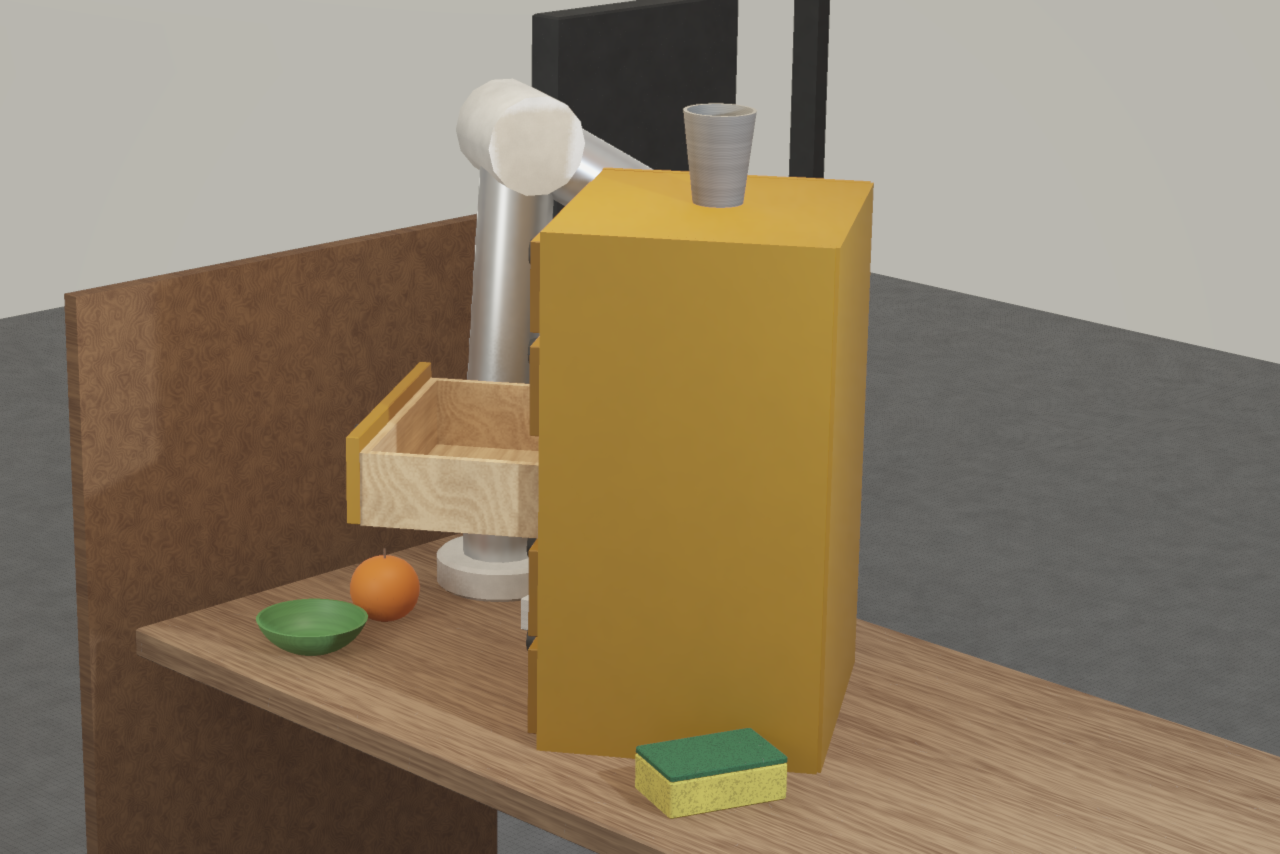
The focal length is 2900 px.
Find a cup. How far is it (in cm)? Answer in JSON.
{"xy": [719, 152], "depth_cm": 259.9}
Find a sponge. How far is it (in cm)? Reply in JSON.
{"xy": [710, 773], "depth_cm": 250.8}
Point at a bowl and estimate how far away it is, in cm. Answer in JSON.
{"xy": [312, 625], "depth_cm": 292.3}
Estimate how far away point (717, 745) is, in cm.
256.1
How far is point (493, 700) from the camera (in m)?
2.762
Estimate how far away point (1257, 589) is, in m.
5.746
